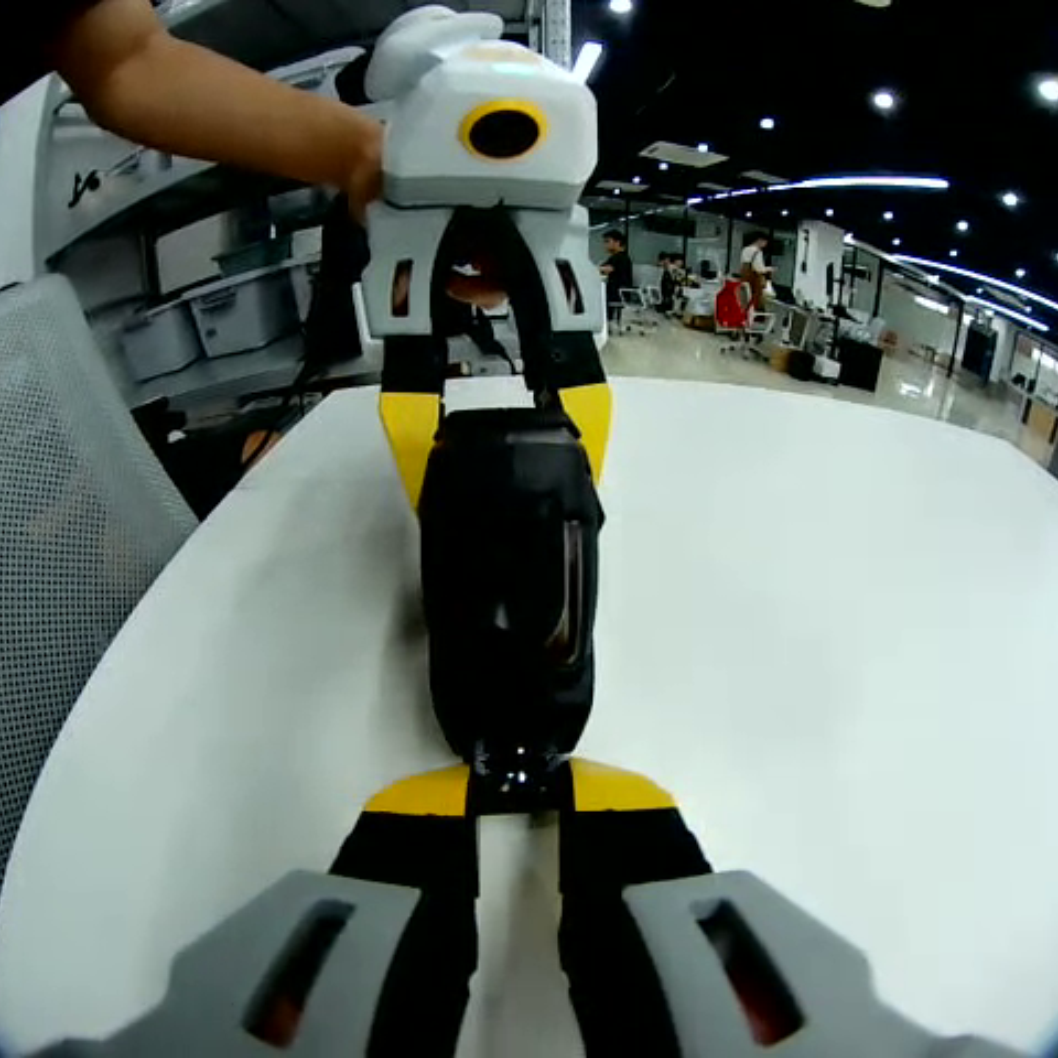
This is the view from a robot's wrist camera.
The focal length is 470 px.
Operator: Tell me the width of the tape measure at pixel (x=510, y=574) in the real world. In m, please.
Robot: around 0.04 meters
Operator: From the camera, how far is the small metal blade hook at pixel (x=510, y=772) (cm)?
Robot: around 11 centimeters
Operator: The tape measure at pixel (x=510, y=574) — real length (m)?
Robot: around 0.09 meters
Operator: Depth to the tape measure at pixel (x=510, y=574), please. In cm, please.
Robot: around 11 centimeters
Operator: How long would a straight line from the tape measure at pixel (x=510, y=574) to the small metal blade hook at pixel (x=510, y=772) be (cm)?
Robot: around 5 centimeters
